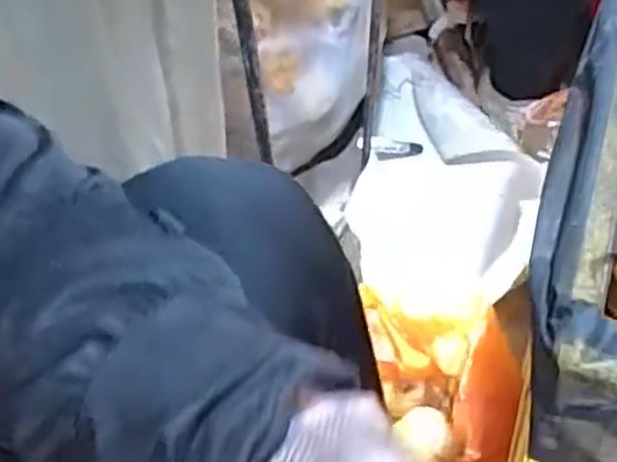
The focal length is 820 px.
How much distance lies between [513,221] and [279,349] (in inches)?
34.73

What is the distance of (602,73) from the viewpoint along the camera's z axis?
52.6 cm

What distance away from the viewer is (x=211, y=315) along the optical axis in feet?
0.842

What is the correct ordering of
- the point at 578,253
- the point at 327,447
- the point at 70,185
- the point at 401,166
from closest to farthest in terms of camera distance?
the point at 327,447 → the point at 70,185 → the point at 578,253 → the point at 401,166

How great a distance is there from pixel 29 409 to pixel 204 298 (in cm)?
6.1

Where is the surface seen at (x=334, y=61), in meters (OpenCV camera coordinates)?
(0.033, -0.191, 0.948)

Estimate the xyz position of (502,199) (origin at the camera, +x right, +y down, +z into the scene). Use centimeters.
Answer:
(26.2, -4.2, 108.6)

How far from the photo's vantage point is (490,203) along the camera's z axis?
1.095m

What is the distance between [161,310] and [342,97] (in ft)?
2.547

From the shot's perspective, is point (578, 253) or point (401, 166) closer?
point (578, 253)

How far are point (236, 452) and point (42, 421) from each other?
75 mm

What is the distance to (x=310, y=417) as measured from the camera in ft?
0.714

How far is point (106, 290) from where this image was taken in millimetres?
258

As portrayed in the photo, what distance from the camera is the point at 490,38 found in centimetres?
118.3

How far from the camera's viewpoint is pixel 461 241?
1.121 meters

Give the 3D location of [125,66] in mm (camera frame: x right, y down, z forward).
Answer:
(-120, -109, 583)

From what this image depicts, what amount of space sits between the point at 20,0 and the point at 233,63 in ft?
1.277

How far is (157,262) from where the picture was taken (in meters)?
0.265

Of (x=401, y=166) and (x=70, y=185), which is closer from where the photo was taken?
(x=70, y=185)

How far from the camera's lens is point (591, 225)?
1.433 ft

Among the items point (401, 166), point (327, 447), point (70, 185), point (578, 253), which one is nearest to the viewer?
point (327, 447)
